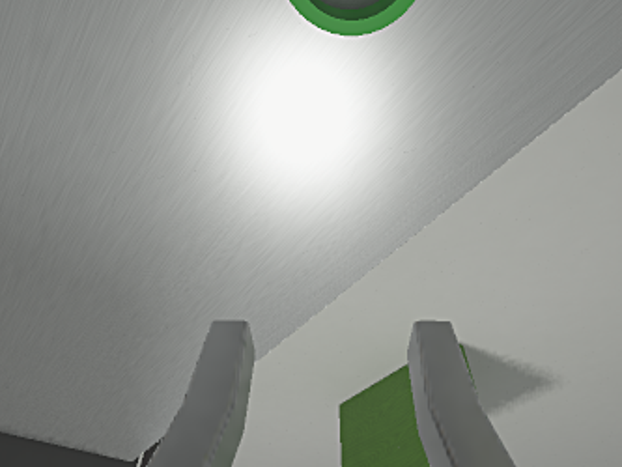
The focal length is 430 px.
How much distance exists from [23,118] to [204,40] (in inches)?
6.64

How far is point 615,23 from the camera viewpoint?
0.299m

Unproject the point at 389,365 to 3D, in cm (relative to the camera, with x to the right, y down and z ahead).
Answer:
(34.3, 57.0, 186.6)

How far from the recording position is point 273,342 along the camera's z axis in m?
0.574

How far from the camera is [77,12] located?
0.304 m

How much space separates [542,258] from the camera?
1414 mm

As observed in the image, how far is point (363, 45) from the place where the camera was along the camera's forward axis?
12.37 inches

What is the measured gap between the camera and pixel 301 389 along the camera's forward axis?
6.591ft

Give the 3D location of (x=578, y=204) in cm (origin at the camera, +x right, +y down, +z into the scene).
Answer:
(79.9, -8.5, 125.7)

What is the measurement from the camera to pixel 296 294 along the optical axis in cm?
50.7

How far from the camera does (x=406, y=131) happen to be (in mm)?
361

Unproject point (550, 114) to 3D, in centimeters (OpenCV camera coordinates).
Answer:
(19.8, -9.8, 34.8)

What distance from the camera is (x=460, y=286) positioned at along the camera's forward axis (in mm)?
1513
